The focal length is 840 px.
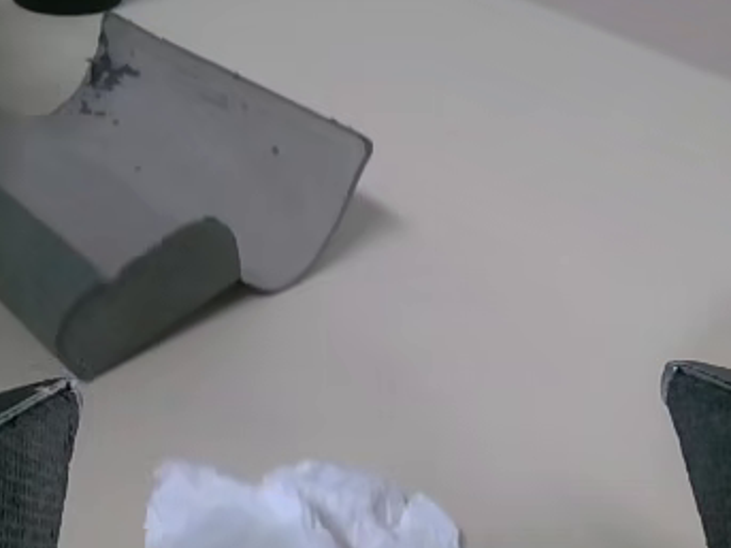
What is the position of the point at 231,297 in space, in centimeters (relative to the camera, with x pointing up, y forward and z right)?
(-0.7, 25.7, -4.1)

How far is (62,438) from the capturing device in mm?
90

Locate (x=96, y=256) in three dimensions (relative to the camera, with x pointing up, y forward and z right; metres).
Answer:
(0.006, 0.259, -0.084)

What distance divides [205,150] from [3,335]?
119 mm

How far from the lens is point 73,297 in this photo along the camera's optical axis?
0.208m

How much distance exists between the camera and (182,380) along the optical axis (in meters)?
0.224

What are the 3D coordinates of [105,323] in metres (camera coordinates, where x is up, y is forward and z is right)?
(-0.013, 0.215, -0.068)

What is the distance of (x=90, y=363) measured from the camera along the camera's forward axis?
0.713 ft

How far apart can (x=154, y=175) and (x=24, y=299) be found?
0.320 ft

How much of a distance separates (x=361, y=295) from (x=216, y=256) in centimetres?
5.0

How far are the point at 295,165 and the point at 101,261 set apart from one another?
0.265ft

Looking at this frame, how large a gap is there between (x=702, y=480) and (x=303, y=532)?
8.2cm

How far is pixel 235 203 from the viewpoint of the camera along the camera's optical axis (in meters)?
0.295

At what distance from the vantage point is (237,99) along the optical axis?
1.057ft

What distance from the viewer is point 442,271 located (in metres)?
0.281

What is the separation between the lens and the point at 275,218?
11.38 inches

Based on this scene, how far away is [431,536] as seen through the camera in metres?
0.184
